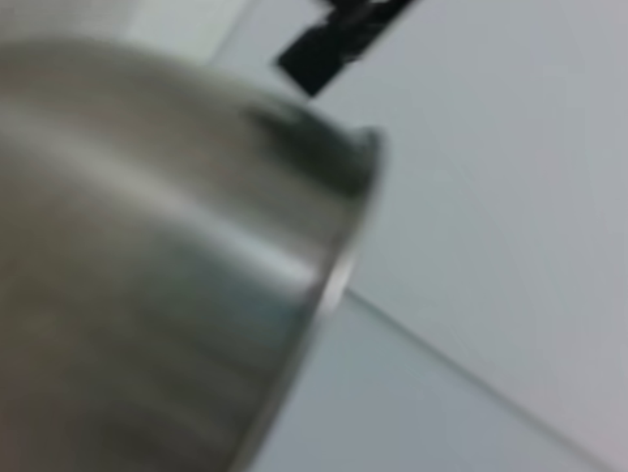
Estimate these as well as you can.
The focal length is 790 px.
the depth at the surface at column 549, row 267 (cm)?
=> 76.3 cm, roughly.
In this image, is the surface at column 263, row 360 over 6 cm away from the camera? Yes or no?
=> yes
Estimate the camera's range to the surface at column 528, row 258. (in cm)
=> Somewhere near 76.4 cm.
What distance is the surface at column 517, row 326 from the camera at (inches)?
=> It's about 31.7 in away.
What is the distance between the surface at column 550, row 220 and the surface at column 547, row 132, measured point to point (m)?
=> Approximately 0.086 m.
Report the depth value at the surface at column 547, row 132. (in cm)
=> The camera is 70.0 cm from the surface at column 547, row 132.
